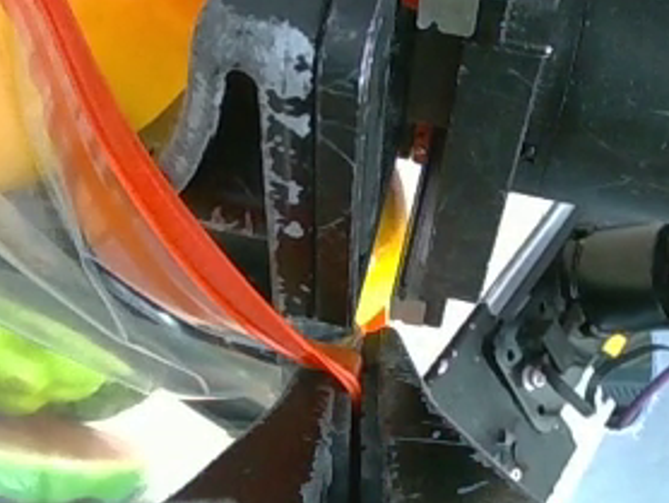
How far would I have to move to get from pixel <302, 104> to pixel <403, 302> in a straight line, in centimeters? 7.3
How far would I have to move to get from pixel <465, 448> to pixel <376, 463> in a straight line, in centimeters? 1.0
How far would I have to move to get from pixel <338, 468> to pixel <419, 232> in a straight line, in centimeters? 6.9
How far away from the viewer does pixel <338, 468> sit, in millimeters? 95
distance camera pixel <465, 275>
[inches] 6.3
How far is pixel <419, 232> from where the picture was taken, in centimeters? 15.7
